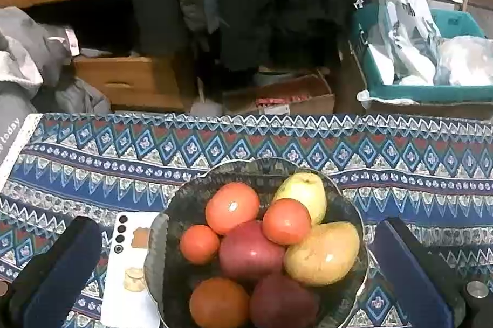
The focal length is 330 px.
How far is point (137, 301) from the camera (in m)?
0.333
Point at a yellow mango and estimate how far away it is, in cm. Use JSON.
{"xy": [322, 253], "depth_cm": 28.9}
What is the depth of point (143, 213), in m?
0.417
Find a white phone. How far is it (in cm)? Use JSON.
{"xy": [131, 277], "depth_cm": 35.3}
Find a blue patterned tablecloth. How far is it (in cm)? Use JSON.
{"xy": [481, 191], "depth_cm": 38.2}
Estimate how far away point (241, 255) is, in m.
0.312
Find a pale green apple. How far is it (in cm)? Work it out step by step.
Pixel: (303, 194)
Opposite edges: (283, 181), (327, 206)
Apparent span = √((327 − 283)² + (206 − 181)²) = 51 px
Real span ≈ 5.6 cm
Distance = focal length × real span / apparent span = 330 × 5.6 / 51 = 36.2 cm
